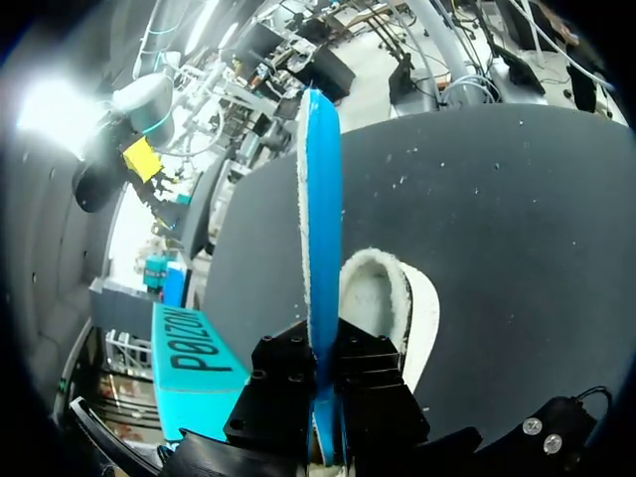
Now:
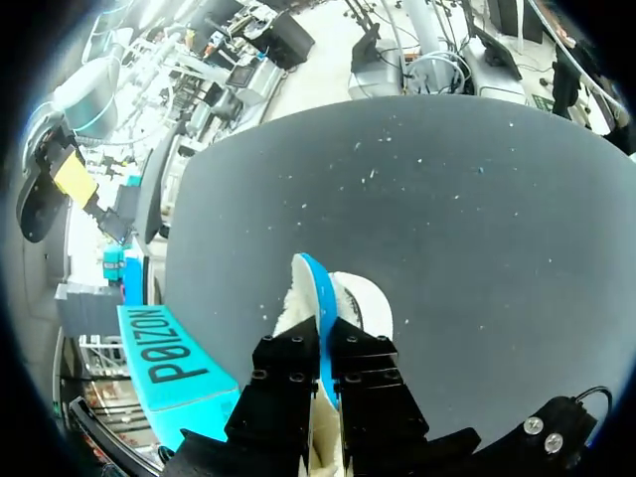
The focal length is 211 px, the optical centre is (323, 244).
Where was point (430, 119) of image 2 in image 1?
[451, 128]
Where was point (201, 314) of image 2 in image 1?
[235, 318]
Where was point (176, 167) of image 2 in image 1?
[225, 192]
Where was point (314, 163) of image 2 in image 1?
[352, 175]
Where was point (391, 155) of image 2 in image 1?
[417, 162]
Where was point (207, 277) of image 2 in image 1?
[247, 283]
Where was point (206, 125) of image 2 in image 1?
[255, 155]
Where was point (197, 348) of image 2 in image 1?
[225, 349]
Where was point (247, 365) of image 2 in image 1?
hidden
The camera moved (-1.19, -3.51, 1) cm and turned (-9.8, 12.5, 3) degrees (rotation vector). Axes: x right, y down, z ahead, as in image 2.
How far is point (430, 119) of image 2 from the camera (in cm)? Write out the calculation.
Match in image 1: (451, 128)
Lens distortion: too large to triangulate
Estimated depth ≈ 15.0 cm
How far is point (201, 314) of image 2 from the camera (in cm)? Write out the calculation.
Match in image 1: (235, 318)
Lens distortion: too large to triangulate
Estimated depth ≈ 31.6 cm
